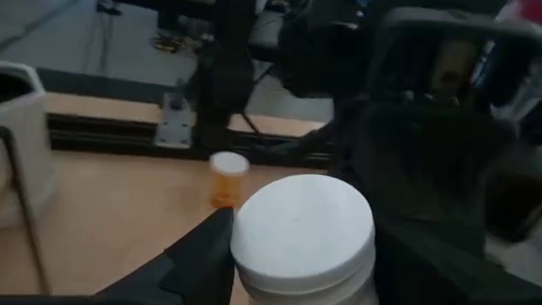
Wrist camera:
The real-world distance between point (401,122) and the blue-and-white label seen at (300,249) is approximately 82 mm.
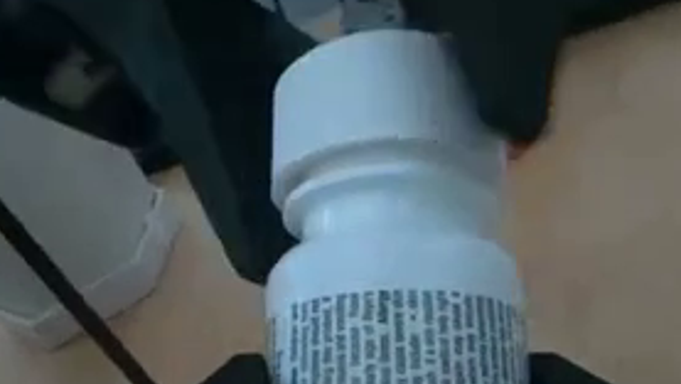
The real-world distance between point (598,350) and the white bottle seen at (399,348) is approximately 241 mm.
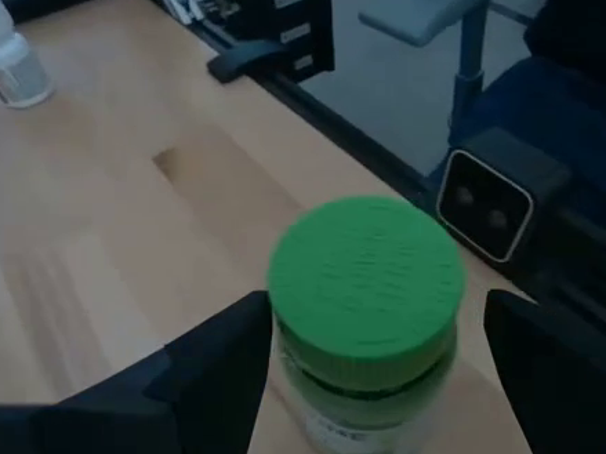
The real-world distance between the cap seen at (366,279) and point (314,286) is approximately 11 mm.
